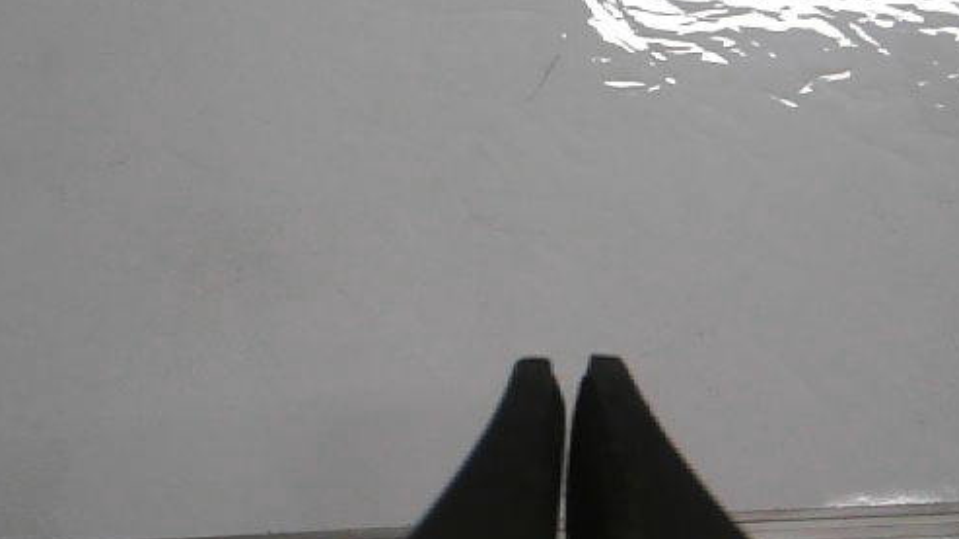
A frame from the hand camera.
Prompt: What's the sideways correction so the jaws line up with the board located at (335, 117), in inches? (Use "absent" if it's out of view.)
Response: Left: 2.6 inches

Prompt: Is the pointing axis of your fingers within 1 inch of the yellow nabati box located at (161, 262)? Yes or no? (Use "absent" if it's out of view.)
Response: absent

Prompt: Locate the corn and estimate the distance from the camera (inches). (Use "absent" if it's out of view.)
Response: absent

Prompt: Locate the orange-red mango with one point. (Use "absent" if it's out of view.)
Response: absent

